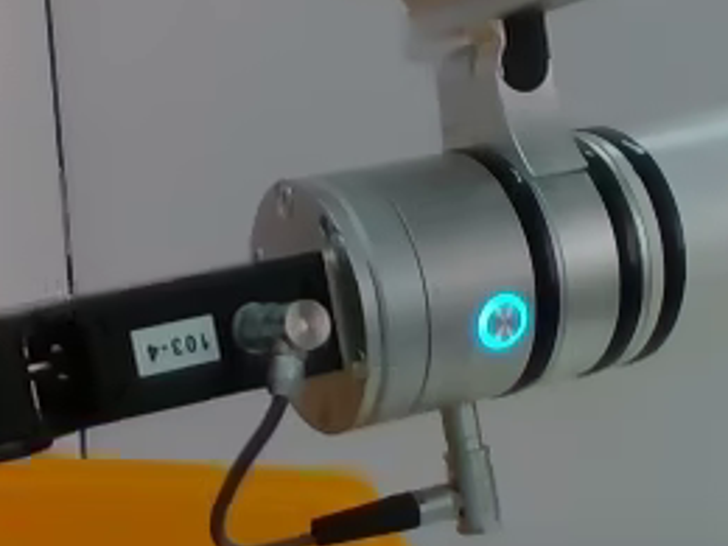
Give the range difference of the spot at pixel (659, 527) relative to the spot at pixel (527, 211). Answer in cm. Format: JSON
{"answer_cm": 44.9}

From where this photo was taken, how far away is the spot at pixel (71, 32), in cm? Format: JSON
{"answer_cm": 87.2}

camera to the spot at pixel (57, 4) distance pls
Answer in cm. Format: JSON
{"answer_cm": 87.3}

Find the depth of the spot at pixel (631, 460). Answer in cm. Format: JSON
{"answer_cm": 79.9}

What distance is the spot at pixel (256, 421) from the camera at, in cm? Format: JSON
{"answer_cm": 86.0}

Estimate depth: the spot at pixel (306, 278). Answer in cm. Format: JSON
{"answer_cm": 33.7}

